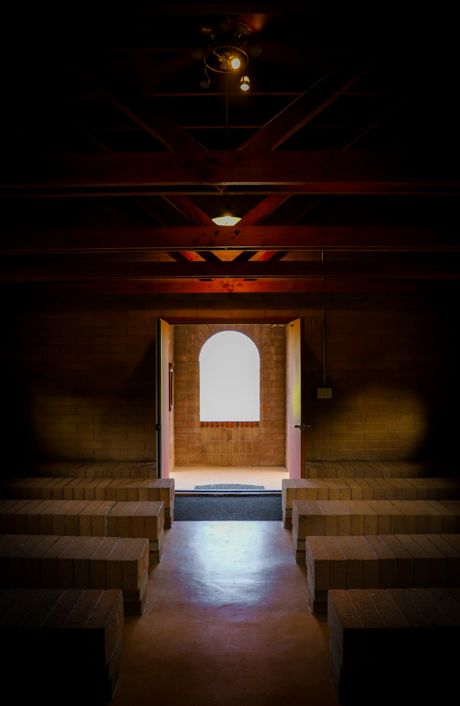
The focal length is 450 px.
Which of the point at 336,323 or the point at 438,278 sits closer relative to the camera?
the point at 438,278

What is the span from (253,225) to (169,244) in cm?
71

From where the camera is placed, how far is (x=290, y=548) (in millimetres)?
4832

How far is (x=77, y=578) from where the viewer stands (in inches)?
133

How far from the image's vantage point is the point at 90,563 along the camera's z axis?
3.38 metres

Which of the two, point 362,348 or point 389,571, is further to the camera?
point 362,348

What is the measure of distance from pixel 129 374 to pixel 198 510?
205 cm

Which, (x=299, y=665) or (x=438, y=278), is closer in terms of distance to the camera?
(x=299, y=665)

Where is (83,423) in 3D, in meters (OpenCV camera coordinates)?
(-1.99, 0.95, 6.15)

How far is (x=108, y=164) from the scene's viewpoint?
2.56 m

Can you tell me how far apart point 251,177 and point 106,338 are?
4.10 meters

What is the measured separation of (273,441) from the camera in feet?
28.8

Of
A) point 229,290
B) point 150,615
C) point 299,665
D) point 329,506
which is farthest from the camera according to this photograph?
point 229,290

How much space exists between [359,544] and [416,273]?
2.71m

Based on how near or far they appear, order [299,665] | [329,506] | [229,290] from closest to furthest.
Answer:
1. [299,665]
2. [329,506]
3. [229,290]

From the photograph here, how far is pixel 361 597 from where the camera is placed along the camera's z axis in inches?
113

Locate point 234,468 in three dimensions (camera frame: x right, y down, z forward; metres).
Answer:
(0.09, 2.20, 8.64)

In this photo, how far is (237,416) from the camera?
8.98 metres

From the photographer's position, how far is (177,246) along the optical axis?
143 inches

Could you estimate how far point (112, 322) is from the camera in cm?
614

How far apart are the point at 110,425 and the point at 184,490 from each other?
1674mm

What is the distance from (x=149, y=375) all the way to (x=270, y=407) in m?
3.30

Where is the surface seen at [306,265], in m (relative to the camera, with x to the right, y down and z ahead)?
(0.78, -0.88, 4.62)
